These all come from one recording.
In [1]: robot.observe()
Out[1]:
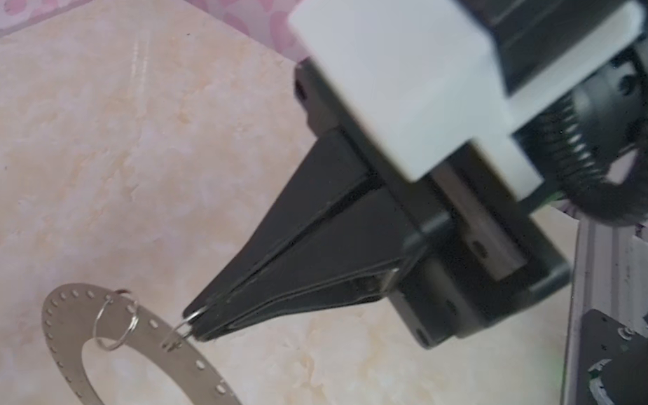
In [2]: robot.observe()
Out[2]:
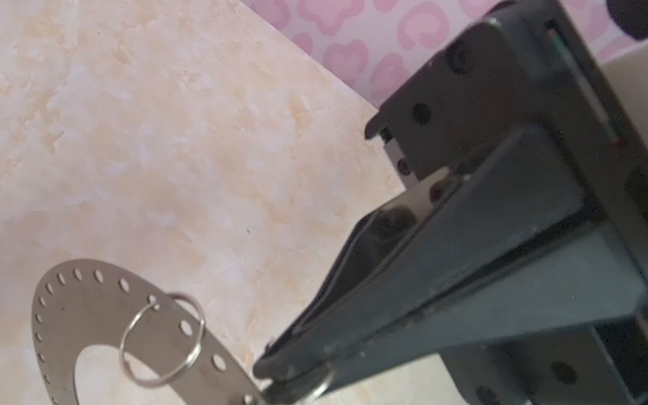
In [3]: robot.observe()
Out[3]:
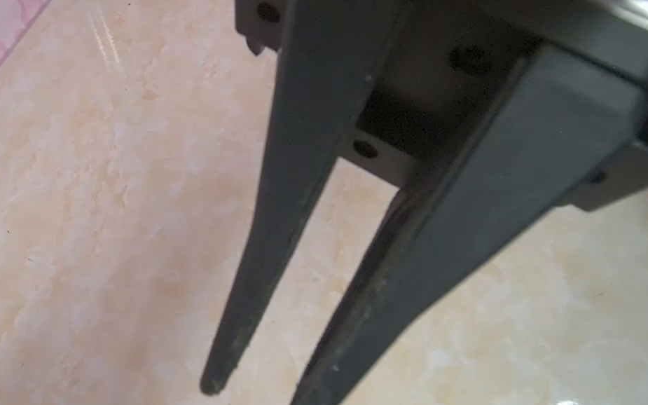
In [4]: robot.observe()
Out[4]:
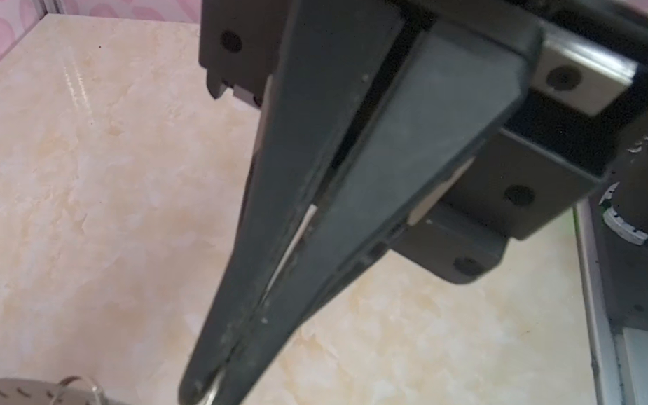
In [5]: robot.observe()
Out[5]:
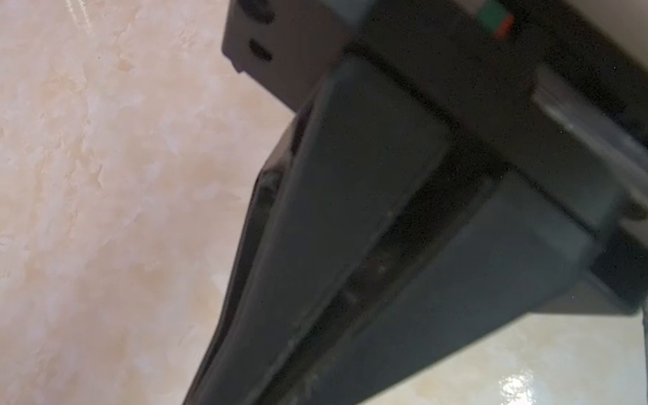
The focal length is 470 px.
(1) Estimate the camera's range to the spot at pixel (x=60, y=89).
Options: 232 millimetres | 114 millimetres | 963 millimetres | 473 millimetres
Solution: 473 millimetres
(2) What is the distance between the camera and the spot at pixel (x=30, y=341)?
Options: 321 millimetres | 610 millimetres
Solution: 321 millimetres
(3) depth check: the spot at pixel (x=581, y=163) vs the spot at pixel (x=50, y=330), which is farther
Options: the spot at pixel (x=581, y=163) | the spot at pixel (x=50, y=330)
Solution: the spot at pixel (x=50, y=330)
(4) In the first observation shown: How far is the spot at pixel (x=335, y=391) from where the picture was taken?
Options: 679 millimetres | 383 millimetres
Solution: 383 millimetres
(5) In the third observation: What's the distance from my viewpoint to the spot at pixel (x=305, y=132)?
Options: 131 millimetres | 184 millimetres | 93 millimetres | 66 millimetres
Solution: 93 millimetres
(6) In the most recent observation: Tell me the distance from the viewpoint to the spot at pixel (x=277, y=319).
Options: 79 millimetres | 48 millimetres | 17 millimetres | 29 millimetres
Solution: 79 millimetres
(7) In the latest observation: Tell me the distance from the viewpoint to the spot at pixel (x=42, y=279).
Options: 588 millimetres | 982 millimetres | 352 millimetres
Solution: 352 millimetres
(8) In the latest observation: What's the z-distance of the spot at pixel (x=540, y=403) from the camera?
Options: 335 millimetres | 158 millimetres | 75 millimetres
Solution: 335 millimetres
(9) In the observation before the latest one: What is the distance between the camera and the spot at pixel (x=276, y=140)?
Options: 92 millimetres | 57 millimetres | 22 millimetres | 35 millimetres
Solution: 92 millimetres
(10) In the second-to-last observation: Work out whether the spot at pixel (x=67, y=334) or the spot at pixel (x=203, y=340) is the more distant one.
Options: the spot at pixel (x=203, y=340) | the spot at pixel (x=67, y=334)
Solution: the spot at pixel (x=67, y=334)
